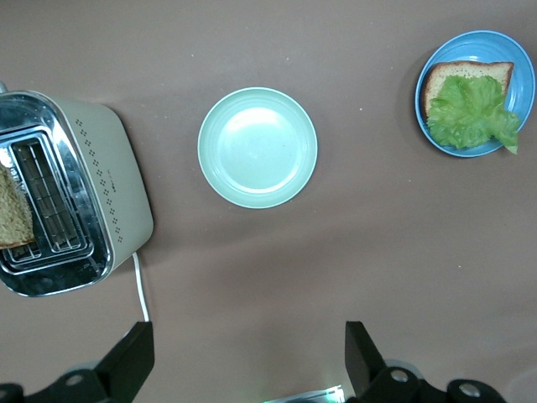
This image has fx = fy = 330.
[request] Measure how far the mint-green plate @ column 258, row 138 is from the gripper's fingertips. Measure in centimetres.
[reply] 43
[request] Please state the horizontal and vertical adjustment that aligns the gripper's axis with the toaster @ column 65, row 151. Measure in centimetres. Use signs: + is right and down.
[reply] -23, -11
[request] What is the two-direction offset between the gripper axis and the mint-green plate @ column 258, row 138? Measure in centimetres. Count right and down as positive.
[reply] -1, -14
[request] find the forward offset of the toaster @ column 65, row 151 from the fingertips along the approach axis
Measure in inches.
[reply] 9
